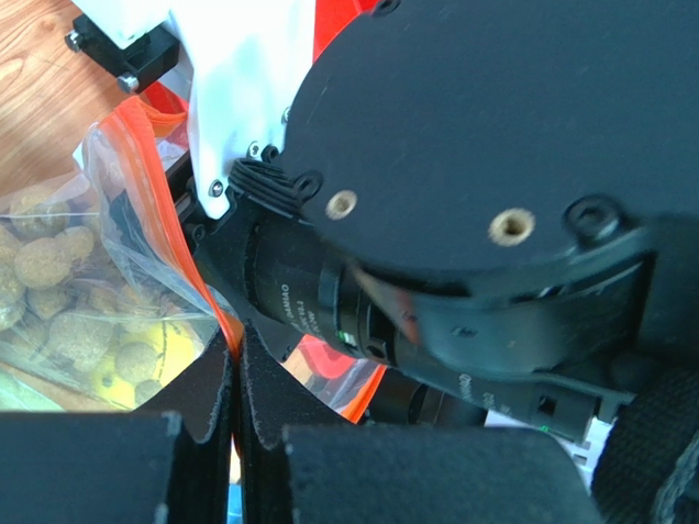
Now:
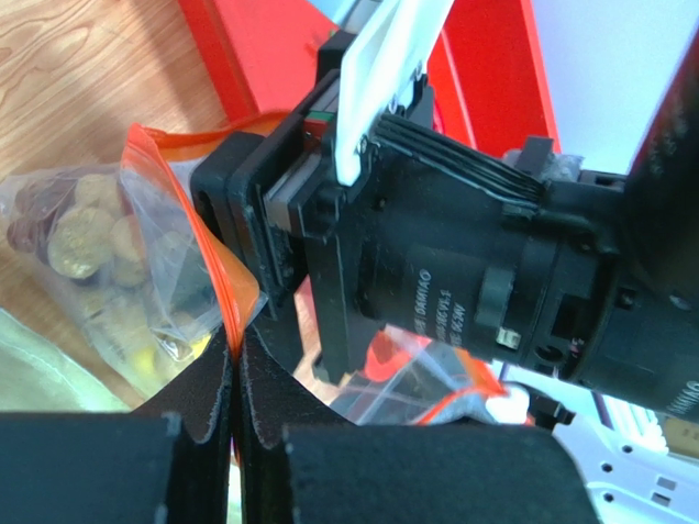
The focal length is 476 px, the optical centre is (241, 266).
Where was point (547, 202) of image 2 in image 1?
moved
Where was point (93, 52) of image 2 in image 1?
[30, 81]
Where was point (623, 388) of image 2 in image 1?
moved
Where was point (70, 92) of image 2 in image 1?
[9, 122]
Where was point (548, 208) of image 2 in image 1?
moved
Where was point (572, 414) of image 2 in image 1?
hidden
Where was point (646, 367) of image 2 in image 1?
moved
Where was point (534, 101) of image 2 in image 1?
hidden
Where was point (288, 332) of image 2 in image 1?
hidden
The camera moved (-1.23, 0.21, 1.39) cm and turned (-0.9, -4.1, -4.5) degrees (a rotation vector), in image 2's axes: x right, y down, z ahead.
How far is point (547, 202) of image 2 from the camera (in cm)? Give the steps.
Same point in image 1: it moved, so can't triangulate
Depth by eye ≈ 11.4 cm
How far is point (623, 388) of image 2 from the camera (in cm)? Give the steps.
Same point in image 1: it moved, so can't triangulate
Depth by eye ≈ 11.1 cm
